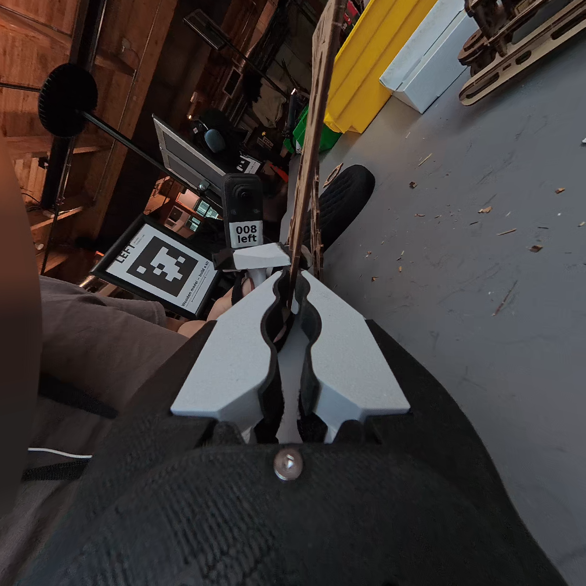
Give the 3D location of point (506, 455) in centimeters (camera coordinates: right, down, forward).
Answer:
(7.1, 5.4, 8.2)

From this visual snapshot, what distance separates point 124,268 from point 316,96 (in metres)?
0.781

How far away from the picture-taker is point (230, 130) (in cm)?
109.4

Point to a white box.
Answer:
(425,63)

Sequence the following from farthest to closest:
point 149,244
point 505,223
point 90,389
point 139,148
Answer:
point 139,148 → point 149,244 → point 90,389 → point 505,223

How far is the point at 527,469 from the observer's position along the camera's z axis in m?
0.076

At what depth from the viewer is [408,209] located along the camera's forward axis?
201 mm

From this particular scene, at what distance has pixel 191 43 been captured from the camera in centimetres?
382.0

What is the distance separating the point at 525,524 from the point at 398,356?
5.8 centimetres

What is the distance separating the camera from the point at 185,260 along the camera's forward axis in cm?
81.1

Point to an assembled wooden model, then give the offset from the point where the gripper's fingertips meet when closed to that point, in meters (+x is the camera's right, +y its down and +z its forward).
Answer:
(507, 47), offset (0.140, -0.145, 0.006)

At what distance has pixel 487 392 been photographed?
9.5 centimetres

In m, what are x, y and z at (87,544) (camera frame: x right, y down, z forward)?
(-0.034, 0.041, 0.041)

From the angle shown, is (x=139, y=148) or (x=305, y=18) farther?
(x=305, y=18)

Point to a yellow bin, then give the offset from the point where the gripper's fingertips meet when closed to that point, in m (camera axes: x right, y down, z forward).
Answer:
(358, 70), offset (0.103, -0.332, 0.227)

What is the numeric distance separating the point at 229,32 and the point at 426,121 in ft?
20.792

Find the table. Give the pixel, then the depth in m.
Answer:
(475, 285), 0.121 m

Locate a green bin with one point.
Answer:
[326, 138]

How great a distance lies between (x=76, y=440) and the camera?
18.3 centimetres

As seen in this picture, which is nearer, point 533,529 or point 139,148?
point 533,529

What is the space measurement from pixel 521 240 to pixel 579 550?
108 millimetres

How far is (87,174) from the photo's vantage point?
465.0cm
